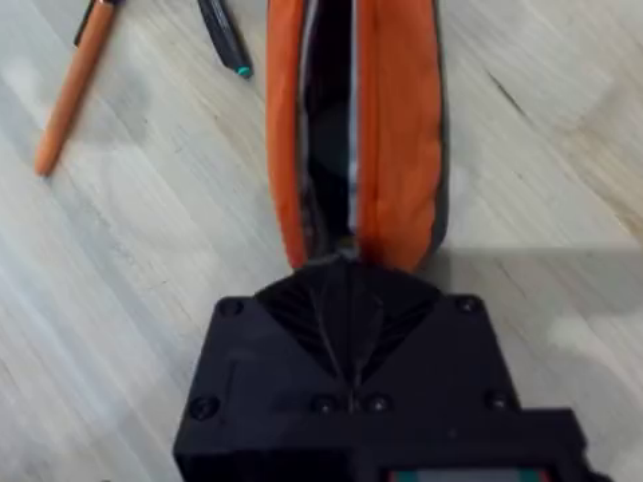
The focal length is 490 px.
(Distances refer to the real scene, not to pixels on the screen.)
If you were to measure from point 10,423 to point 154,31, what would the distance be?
0.261 m

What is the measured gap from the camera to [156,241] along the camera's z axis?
0.300 m

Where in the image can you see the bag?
(354,121)

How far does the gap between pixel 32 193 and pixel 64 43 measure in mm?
97

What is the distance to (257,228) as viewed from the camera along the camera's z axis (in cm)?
28.6

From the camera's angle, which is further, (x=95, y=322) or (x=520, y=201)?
(x=95, y=322)

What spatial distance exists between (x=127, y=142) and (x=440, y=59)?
0.191 meters

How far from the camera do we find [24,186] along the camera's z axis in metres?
0.320

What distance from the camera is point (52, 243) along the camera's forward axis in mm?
315

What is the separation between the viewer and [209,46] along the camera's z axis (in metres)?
0.295

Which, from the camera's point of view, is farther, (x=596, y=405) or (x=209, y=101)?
(x=209, y=101)

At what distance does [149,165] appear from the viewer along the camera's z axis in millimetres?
301

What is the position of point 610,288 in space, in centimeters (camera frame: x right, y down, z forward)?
(14.8, 2.4, 24.4)

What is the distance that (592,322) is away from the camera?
0.807ft

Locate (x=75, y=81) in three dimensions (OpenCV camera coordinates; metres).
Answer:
(-0.150, -0.098, 0.305)

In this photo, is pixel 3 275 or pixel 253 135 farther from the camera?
pixel 3 275

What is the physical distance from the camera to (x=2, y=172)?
323mm

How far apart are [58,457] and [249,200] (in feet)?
0.653
